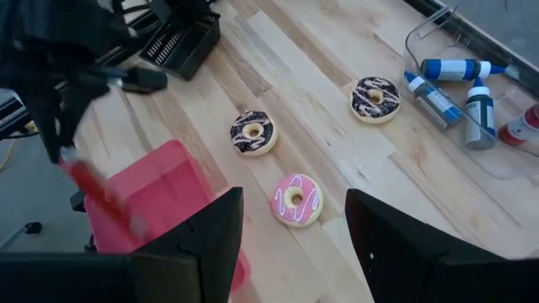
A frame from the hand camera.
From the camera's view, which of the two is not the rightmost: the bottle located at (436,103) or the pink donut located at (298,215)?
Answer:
The pink donut
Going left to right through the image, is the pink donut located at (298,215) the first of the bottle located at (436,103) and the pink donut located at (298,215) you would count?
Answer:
Yes
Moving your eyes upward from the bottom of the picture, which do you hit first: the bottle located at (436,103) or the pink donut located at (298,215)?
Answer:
The pink donut
